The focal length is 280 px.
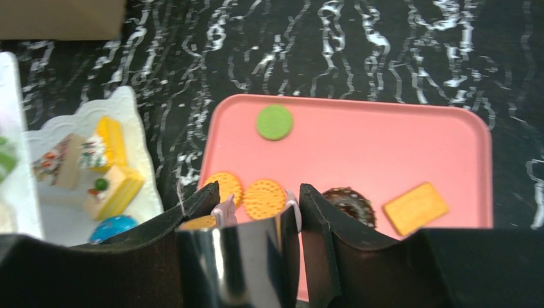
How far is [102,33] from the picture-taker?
0.40 m

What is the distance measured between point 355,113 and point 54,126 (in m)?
0.42

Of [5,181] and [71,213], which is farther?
[71,213]

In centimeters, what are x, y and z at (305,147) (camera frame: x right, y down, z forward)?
(3.8, -1.0, 32.7)

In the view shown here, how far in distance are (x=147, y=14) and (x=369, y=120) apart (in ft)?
1.21

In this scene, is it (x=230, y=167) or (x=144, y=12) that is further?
(x=144, y=12)

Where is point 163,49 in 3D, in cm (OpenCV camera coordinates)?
(-16.0, -15.7, 40.4)

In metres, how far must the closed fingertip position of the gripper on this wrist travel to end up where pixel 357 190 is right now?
0.19

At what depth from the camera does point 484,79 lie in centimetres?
31.2

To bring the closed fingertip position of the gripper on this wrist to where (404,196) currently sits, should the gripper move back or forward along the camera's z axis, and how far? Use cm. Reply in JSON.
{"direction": "forward", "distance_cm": 14.0}

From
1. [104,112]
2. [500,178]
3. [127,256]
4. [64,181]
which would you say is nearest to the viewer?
[127,256]

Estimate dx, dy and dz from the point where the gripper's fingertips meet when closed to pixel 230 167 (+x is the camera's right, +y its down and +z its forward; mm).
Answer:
(-43, -5, 189)

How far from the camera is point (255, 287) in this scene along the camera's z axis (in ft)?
0.31

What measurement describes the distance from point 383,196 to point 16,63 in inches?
23.38

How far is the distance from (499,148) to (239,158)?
0.28 meters

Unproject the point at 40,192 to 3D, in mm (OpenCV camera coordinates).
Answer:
(-307, 48, 364)

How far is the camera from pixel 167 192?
0.35m

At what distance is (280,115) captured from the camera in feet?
1.10

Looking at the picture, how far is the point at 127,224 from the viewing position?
0.32m

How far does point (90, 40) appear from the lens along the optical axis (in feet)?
1.38

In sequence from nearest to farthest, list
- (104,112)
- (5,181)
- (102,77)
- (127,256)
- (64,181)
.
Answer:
(127,256)
(5,181)
(64,181)
(104,112)
(102,77)

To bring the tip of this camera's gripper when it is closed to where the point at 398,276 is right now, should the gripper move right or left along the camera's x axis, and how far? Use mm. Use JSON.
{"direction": "right", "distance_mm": 28}

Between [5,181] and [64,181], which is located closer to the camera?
[5,181]

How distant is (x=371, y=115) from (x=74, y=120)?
391 millimetres

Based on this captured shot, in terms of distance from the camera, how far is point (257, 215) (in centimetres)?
30.8

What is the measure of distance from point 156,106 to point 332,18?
26.6 cm

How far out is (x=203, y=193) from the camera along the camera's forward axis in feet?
0.41
